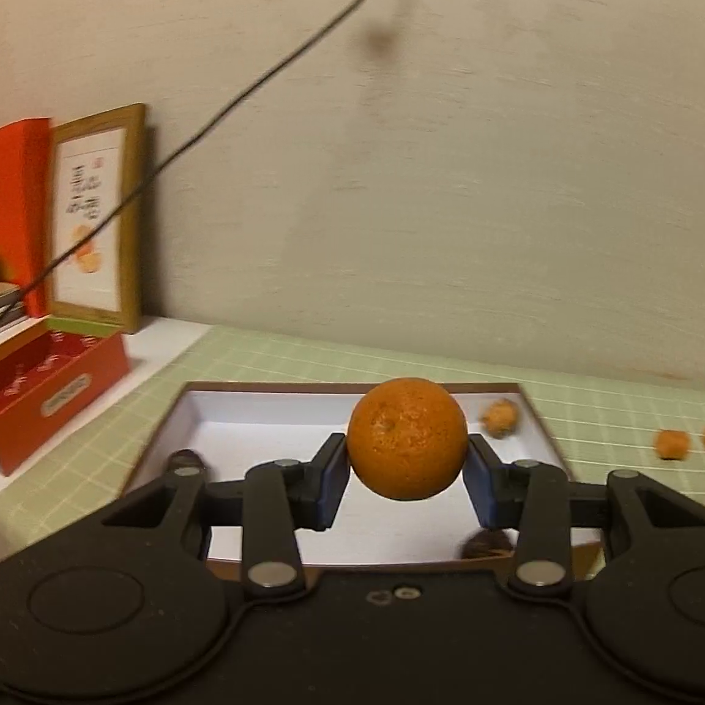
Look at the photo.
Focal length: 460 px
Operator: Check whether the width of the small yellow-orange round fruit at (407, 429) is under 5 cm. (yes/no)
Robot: Yes
